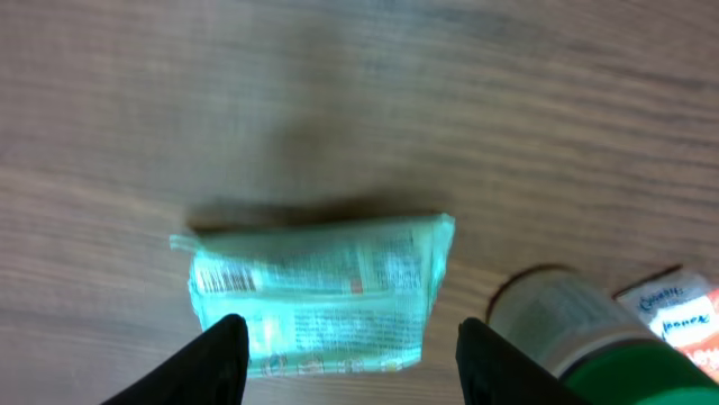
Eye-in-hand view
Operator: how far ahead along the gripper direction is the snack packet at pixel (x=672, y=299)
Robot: 0.090 m
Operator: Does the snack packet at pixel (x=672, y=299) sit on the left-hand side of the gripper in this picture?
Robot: no
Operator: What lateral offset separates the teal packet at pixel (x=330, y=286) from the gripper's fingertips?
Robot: 0.011 m left
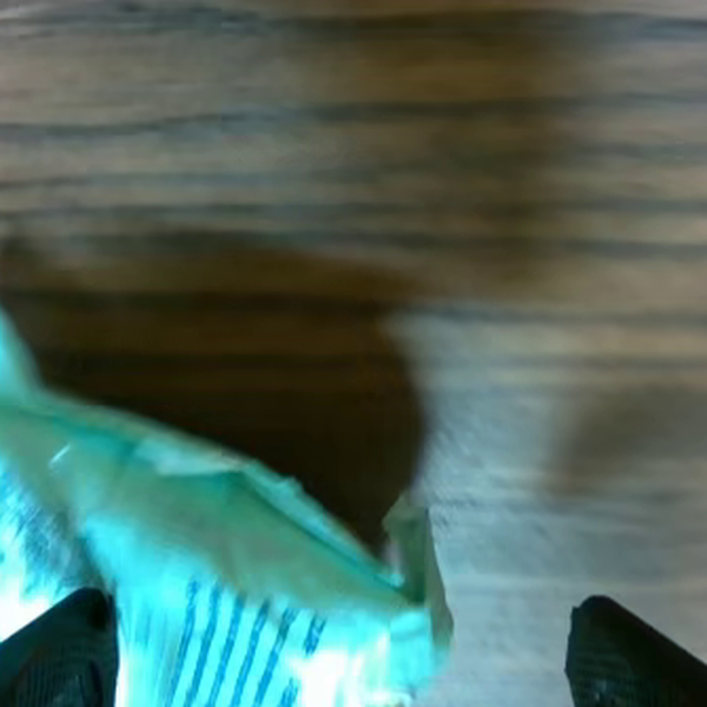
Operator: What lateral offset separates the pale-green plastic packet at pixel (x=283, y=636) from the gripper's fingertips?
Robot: 0.009 m left
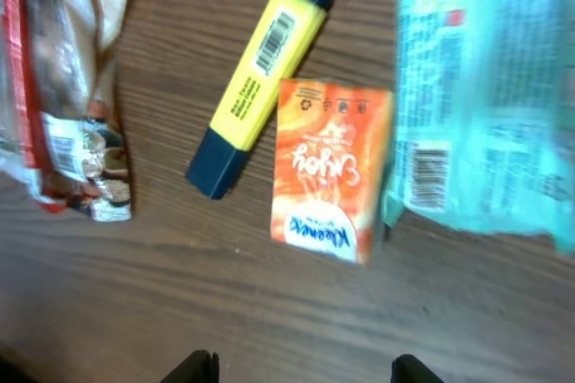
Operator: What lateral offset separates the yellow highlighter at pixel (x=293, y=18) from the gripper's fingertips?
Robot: 0.007 m left
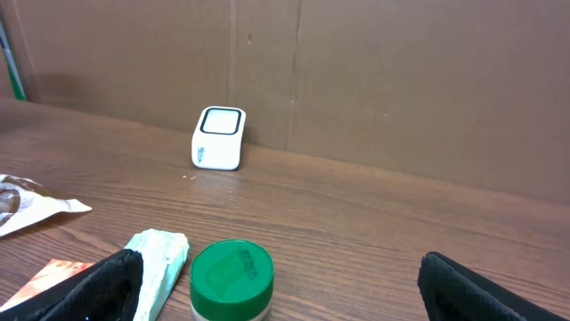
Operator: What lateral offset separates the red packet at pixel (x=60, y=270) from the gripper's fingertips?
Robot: 0.221 m left
